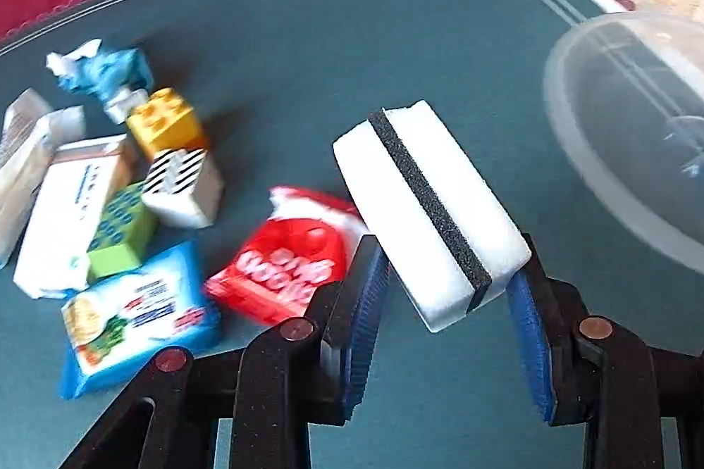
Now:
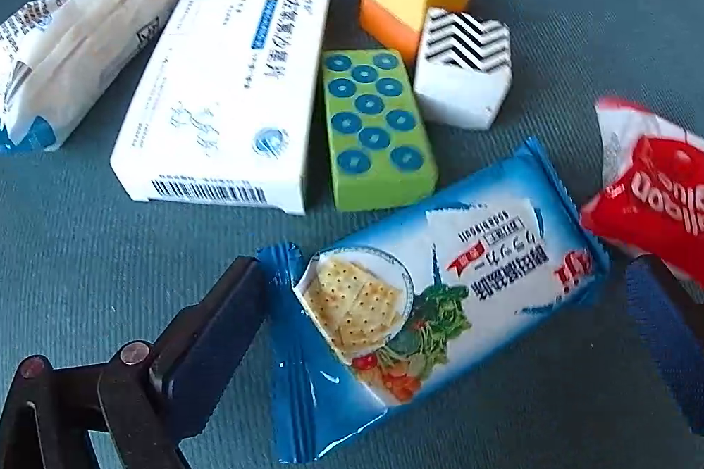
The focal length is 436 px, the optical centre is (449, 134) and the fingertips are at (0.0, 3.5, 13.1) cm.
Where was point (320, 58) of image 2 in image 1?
[105, 205]
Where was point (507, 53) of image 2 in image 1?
[196, 174]
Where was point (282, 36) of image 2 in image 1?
[87, 193]
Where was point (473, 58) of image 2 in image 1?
[168, 186]
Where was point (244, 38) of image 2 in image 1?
[71, 197]
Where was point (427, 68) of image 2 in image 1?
[145, 200]
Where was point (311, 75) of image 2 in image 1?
[96, 218]
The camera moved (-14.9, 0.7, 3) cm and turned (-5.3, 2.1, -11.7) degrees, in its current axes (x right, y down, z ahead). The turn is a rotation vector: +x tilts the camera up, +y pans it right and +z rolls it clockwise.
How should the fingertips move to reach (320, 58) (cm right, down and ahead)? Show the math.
Match in image 1: (105, 205)
Lens distortion: too large to triangulate
Depth by eye ≈ 14.6 cm
Right of the camera ≈ -4.5 cm
Down from the camera ≈ -2.7 cm
Offset = (right, down, depth) - fingertips = (-4.5, -2.7, 14.6) - (0.0, 3.5, 13.1) = (-4.5, -6.2, 1.5) cm
If I closed now, would that point be between the fingertips? no
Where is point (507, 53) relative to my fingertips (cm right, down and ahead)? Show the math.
Match in image 1: (196, 174)
Lens distortion: too large to triangulate
Depth by eye ≈ 14.9 cm
Right of the camera = (x - centre x) · depth / focal length = (507 - 449) · 14.9 / 436 = 2.0 cm
Down from the camera = (y - centre y) · depth / focal length = (53 - 134) · 14.9 / 436 = -2.8 cm
Offset = (right, down, depth) - fingertips = (2.0, -2.8, 14.9) - (0.0, 3.5, 13.1) = (2.0, -6.3, 1.8) cm
If I closed now, would that point be between the fingertips? no
